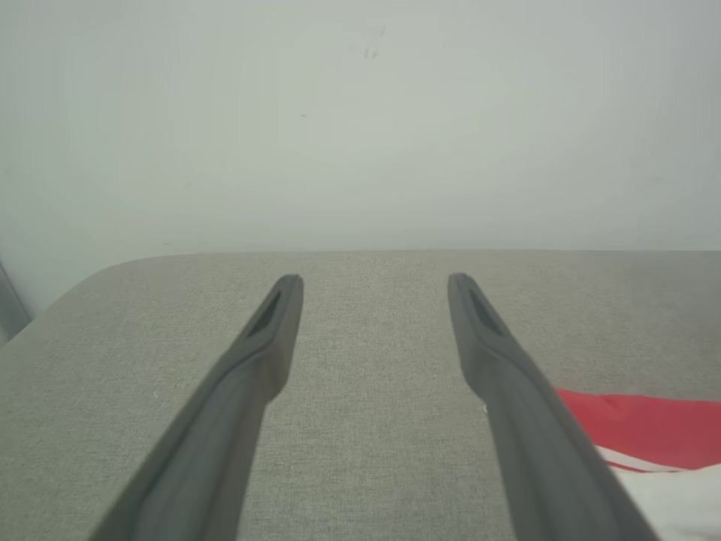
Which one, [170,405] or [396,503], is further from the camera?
[170,405]

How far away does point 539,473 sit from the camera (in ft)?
0.183

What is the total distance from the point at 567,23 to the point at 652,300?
1.399 ft

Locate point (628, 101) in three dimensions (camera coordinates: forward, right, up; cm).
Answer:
(56.6, 44.4, 28.1)

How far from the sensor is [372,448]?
10.37 inches

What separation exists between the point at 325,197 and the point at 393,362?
40.6cm

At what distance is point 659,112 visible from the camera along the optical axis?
1.874ft

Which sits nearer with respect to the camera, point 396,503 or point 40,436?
point 396,503

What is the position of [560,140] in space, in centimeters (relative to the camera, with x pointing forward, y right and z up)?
(60.2, 34.2, 22.3)

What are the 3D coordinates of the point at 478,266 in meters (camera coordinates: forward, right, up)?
(0.478, 0.154, 0.006)

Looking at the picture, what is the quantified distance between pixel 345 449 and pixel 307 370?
82 mm

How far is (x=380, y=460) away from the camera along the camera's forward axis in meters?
0.255

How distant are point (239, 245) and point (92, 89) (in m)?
0.329

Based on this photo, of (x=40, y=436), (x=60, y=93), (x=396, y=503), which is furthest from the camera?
(x=60, y=93)

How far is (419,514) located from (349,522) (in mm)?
42

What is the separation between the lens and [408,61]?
548 mm

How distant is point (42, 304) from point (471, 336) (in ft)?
3.321

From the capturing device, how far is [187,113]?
1.958 ft

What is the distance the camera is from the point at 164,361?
0.343 metres

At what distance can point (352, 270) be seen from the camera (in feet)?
1.586

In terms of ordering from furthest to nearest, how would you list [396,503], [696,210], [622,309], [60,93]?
1. [696,210]
2. [60,93]
3. [622,309]
4. [396,503]

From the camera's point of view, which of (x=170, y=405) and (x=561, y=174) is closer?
(x=170, y=405)

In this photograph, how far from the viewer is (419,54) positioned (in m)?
0.542
